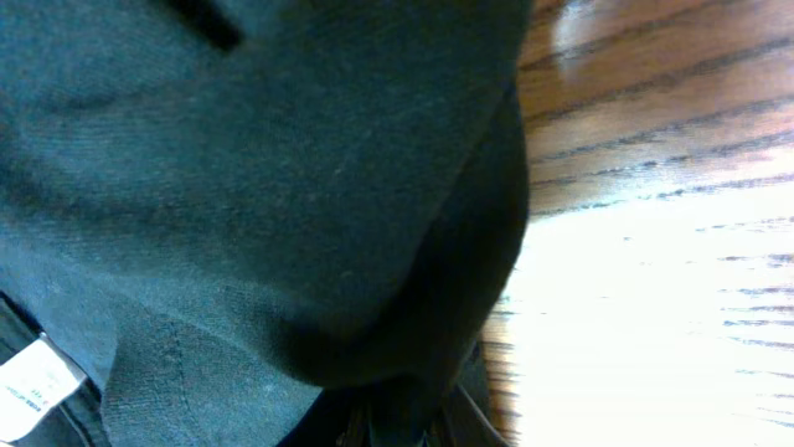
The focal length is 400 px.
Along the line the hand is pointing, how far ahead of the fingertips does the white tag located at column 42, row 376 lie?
Roughly 5.1 centimeters.

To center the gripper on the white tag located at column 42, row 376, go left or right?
The answer is left.

